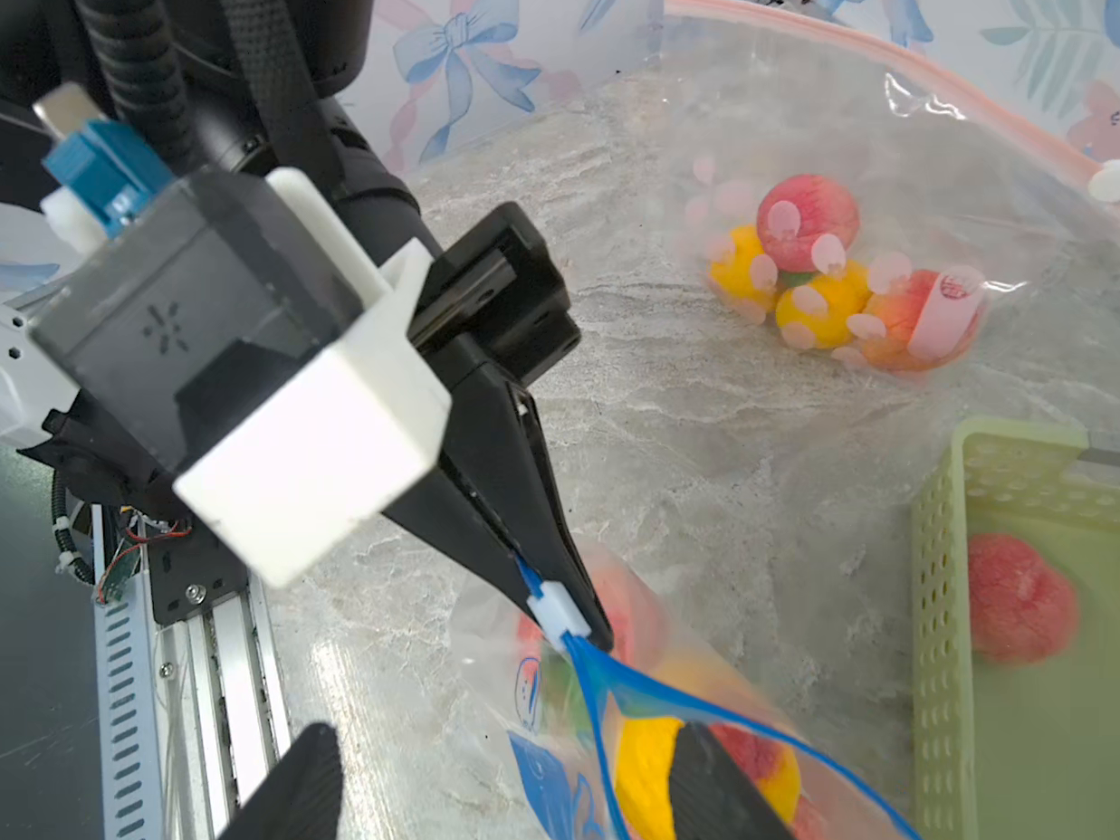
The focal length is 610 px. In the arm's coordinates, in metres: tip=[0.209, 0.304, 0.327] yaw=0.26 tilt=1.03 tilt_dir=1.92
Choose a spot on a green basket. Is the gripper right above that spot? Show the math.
Green basket: at (1095, 762)
Going straight down, the gripper lands at: (583, 806)
Error right in the image ≈ 0.282 m
Error up in the image ≈ 0.022 m
Image right, in the arm's axes = (cos(yaw), sin(yaw)) = (cos(0.26), sin(0.26)) = (0.966, 0.257)
Image up, in the arm's axes = (-sin(yaw), cos(yaw)) = (-0.257, 0.966)
Move = error right · image right + error up · image up = 0.282 · (0.966, 0.257) + 0.022 · (-0.257, 0.966) = (0.267, 0.094) m
Goal = tip + move = (0.209, 0.304) + (0.267, 0.094) = (0.476, 0.398) m
Length of the move = √(0.267² + 0.094²) = 0.283 m
Lined up (within 0.02 m)? 0.283 ≥ 0.02, so no
